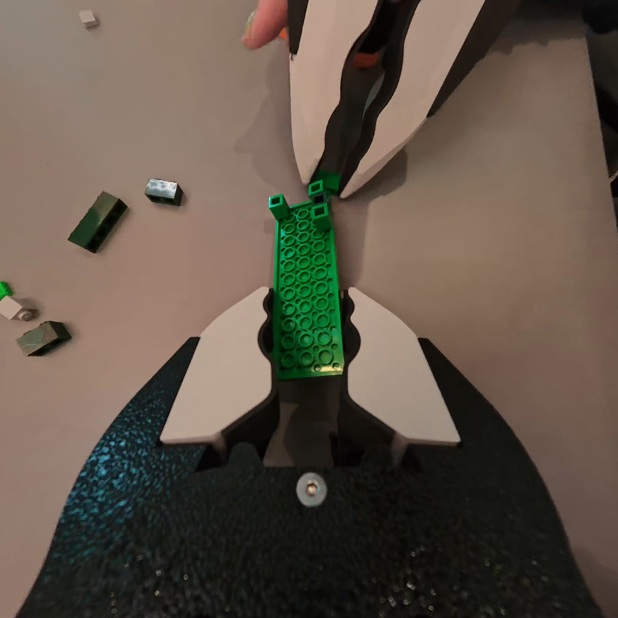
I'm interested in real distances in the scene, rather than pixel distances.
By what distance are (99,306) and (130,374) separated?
40mm

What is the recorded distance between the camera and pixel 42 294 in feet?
0.444

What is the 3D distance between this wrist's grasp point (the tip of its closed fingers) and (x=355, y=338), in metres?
0.053

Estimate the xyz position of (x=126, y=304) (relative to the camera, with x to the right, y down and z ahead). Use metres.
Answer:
(-0.098, -0.002, 0.139)

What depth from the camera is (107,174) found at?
0.150m

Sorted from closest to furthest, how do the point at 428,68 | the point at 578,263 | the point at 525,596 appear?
the point at 525,596 → the point at 428,68 → the point at 578,263

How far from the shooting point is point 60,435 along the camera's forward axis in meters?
0.125

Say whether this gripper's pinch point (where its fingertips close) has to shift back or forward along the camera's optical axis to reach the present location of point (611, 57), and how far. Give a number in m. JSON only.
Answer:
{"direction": "forward", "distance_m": 0.124}

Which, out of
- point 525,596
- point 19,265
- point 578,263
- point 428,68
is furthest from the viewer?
point 578,263

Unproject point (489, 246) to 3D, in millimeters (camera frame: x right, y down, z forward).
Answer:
(115, -40, 166)

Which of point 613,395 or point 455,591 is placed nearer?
point 455,591

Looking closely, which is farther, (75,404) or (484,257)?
(484,257)

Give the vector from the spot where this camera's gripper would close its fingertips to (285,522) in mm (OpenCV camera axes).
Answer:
(-4, 46, -99)

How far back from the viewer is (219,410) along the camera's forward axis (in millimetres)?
68

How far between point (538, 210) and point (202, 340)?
0.729 ft

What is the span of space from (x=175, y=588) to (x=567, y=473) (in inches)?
7.91

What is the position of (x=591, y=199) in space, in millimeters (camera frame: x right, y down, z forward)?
(195, -76, 179)

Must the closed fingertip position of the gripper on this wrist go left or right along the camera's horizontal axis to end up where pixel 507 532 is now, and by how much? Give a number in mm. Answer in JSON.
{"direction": "right", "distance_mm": 36}

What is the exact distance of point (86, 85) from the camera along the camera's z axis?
0.517 ft

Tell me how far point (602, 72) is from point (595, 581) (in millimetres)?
431

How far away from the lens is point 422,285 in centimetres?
15.6

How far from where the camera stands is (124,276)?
141mm

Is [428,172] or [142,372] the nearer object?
[142,372]

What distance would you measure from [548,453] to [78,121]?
1.088 feet

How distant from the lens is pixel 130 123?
15.6 centimetres

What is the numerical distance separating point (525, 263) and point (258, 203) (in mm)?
173

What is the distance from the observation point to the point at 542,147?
183 mm
